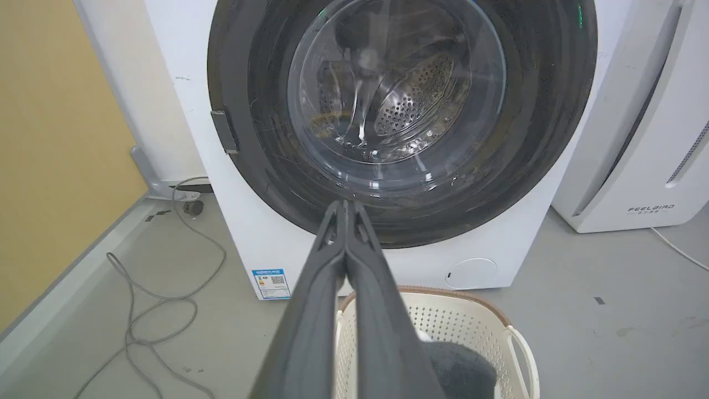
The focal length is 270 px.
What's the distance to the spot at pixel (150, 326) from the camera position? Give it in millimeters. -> 649 millimeters.
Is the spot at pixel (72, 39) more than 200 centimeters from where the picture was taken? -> Nope.
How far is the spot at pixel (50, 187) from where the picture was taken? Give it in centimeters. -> 68.0 centimeters.
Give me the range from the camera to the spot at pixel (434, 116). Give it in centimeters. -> 44.4 centimeters.
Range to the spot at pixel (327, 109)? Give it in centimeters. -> 42.4 centimeters.
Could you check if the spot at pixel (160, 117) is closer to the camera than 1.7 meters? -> Yep.
